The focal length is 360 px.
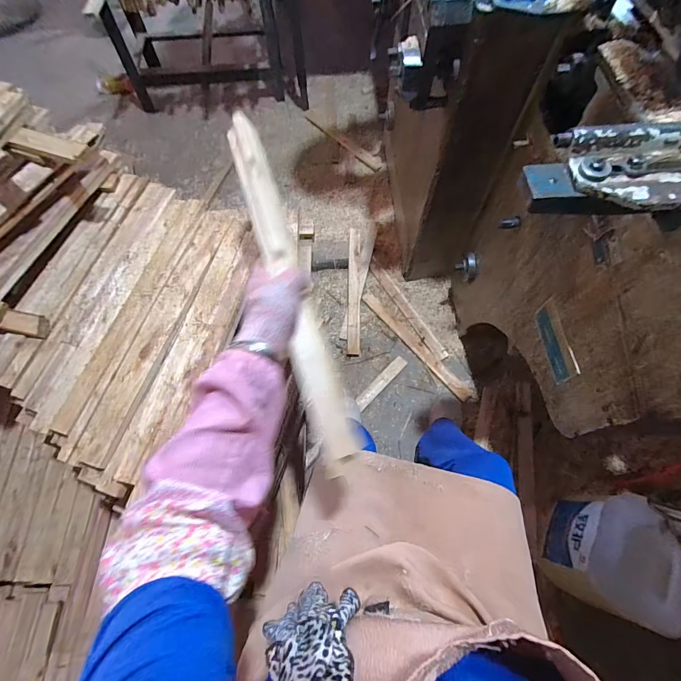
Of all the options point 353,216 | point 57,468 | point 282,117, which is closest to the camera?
point 57,468

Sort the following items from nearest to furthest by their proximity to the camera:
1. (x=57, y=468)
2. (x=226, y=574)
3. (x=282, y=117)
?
(x=226, y=574), (x=57, y=468), (x=282, y=117)

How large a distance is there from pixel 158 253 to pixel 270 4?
1.40 m

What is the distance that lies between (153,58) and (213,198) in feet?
2.35

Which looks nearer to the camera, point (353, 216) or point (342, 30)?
point (353, 216)

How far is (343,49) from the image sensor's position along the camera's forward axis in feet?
6.42

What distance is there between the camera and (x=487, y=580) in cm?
54.4

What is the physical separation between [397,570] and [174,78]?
195.2cm

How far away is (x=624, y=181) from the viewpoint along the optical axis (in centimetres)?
41.5

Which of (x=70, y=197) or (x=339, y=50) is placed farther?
(x=339, y=50)

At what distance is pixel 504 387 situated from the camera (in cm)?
114.1

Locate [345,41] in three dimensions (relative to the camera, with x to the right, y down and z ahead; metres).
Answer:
(0.029, -1.618, 1.944)

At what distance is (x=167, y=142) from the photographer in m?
1.54

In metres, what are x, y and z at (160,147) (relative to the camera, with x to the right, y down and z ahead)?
(-0.763, -0.820, 1.526)

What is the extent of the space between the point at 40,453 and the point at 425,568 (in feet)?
2.73

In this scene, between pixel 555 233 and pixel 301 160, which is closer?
pixel 555 233

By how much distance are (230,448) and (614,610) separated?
86.2cm

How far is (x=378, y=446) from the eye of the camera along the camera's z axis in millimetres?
1073

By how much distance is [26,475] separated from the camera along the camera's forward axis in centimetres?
78.0

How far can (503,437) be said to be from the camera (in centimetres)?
107.8

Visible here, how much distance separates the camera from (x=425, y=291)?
128.2 centimetres

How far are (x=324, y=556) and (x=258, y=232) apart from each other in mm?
469

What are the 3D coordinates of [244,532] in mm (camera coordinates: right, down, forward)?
(-91, 183, 342)
